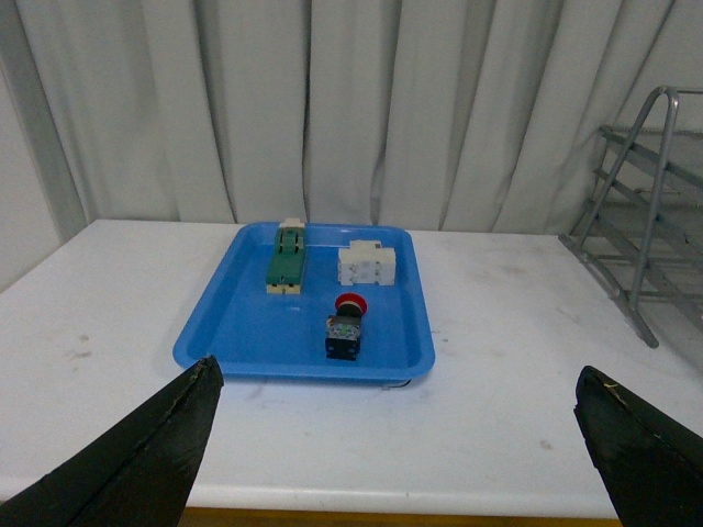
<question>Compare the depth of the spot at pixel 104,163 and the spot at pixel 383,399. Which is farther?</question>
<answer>The spot at pixel 104,163</answer>
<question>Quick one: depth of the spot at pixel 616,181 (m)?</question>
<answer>Around 0.592 metres</answer>
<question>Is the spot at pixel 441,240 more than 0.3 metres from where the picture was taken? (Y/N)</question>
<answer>Y</answer>
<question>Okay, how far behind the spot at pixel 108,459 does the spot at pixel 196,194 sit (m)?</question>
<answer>Around 0.633 metres</answer>
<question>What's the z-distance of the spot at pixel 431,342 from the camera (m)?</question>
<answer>Around 0.454 metres</answer>
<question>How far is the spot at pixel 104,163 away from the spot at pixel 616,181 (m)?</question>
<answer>Around 0.749 metres</answer>
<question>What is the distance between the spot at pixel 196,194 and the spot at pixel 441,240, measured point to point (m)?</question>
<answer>Around 0.401 metres</answer>
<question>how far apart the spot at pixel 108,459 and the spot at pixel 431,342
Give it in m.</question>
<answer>Around 0.408 metres</answer>
